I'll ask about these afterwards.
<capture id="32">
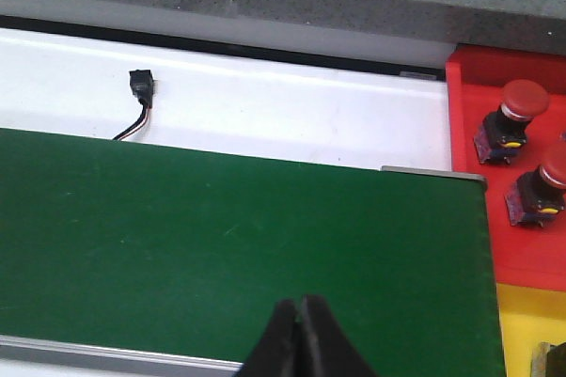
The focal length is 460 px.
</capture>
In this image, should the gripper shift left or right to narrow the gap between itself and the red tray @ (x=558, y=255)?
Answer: Right.
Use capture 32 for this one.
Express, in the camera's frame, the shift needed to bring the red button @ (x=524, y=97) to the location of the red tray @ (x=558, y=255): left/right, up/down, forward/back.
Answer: Right: 3.4 centimetres, down: 12.8 centimetres and forward: 1.4 centimetres.
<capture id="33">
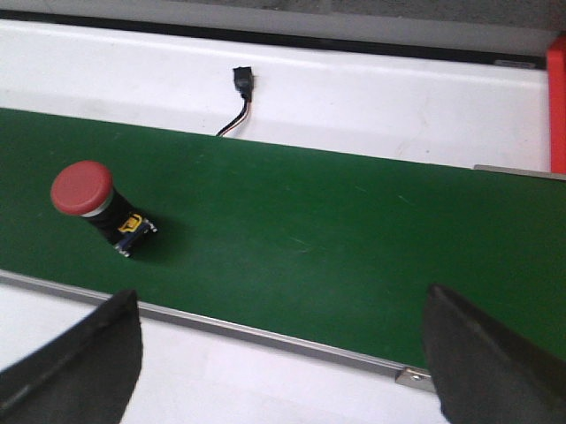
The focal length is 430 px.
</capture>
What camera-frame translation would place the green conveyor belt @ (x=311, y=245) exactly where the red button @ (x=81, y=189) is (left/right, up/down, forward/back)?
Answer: Left: 14.0 centimetres, up: 3.8 centimetres and back: 5.1 centimetres.
